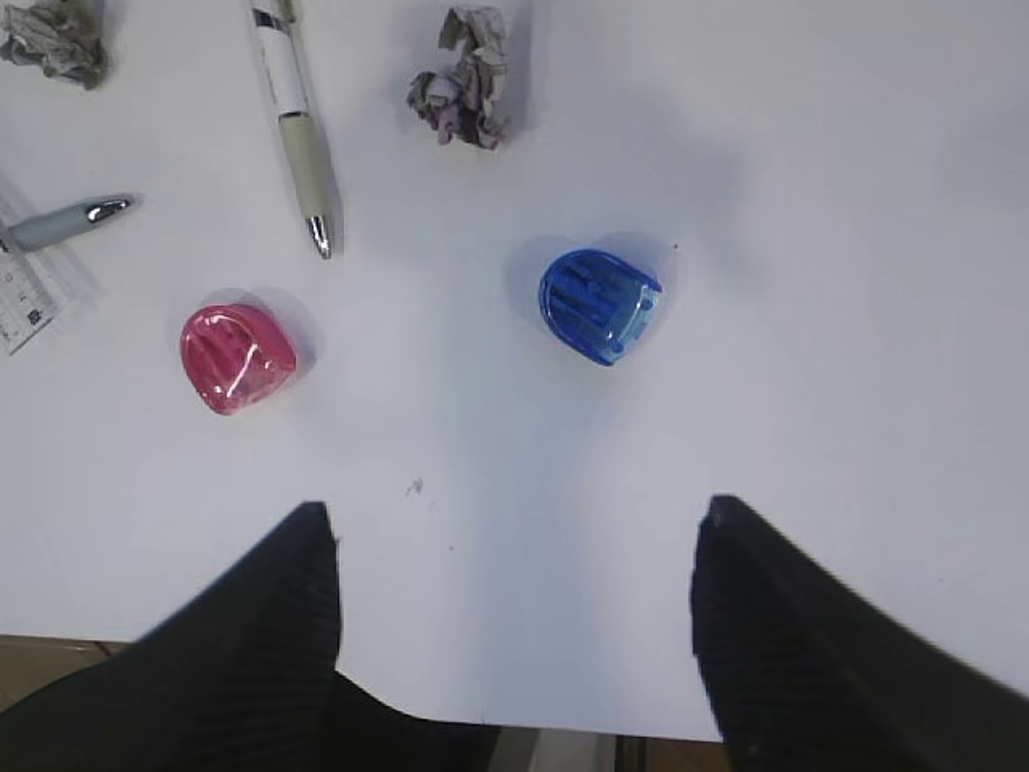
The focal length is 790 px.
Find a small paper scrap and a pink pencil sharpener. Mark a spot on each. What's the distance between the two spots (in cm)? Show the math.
Small paper scrap: at (455, 100), depth ≈ 27.7 cm
Pink pencil sharpener: at (237, 353), depth ≈ 30.4 cm
Difference across the image ≈ 12.3 cm
Depth difference = 30.4 - 27.7 = 2.7 cm
Straight-line distance = sqrt(difference across the image^2 + depth difference^2) = sqrt(12.3^2 + 2.7^2) = 12.6 cm
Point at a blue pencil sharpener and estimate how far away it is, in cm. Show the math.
Pixel: (598, 301)
Opposite edges: (547, 272), (642, 332)
Span in the image = sqrt((642 - 547)^2 + (332 - 272)^2) = 112 px
Actual span ≈ 4.0 cm
Depth = focal length * actual span / span in the image = 790 * 4.0 / 112 = 28.2 cm
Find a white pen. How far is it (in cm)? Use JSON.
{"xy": [309, 164], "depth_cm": 29.9}
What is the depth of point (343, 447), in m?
0.319
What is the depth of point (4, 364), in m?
0.341
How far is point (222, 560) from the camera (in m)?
0.333
